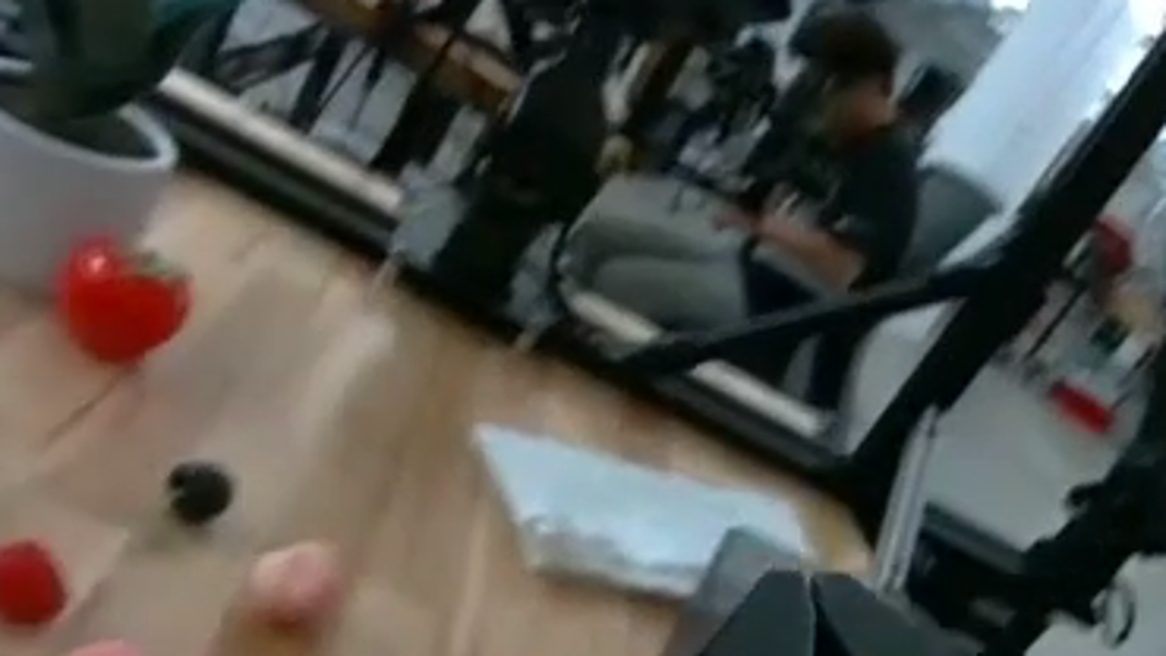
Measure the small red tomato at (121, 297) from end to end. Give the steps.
Actual size ~ 5.1 cm
Opposite edges: (94, 353), (143, 254)
Size in pixels = sqrt((143 - 94)**2 + (353 - 254)**2) = 110 px
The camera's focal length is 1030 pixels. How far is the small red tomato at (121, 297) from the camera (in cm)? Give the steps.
Depth = focal length * actual size / size in pixels = 1030 * 5.1 / 110 = 47.8 cm
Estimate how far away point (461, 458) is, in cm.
58.9
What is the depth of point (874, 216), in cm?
228.4
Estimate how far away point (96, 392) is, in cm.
45.1
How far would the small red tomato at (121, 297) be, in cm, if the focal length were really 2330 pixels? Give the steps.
Depth = focal length * actual size / size in pixels = 2330 * 5.1 / 110 = 108.0 cm
